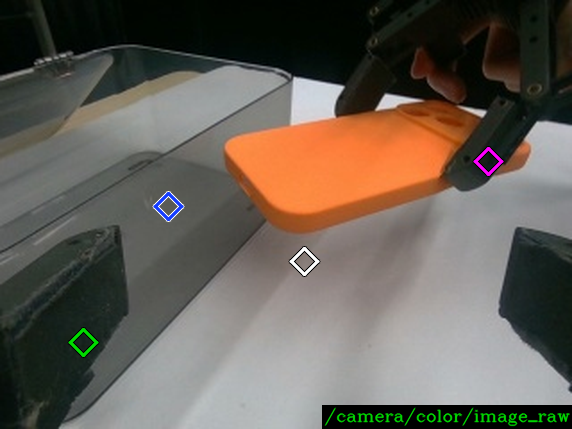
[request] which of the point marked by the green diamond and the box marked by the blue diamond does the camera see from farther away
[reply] the box marked by the blue diamond
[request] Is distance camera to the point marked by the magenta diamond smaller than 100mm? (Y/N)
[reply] N
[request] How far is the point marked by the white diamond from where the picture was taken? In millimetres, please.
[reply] 261mm
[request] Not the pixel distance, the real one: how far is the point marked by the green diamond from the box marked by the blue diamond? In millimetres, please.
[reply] 119mm
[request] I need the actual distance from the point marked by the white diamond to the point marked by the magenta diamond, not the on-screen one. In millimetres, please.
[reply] 131mm
